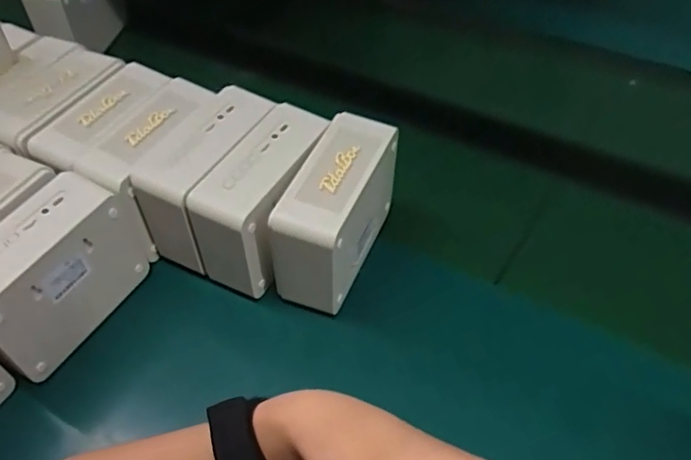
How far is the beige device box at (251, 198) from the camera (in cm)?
49.0
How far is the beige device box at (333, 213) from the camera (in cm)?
48.1
